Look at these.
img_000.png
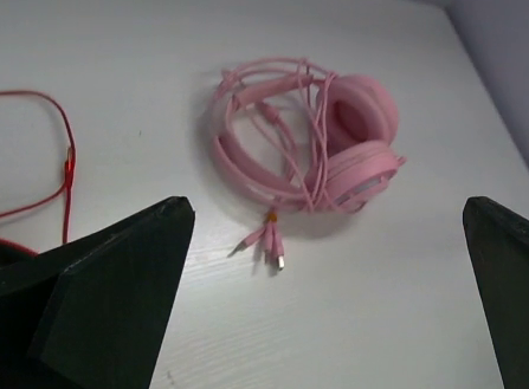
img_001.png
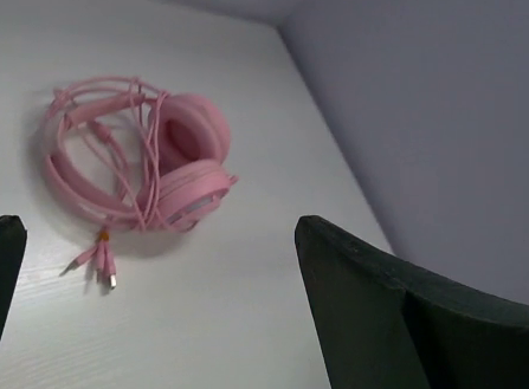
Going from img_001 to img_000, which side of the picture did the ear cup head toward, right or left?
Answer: right
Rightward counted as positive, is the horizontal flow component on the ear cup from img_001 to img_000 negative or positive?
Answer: positive
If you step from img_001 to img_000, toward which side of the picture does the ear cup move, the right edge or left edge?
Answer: right edge
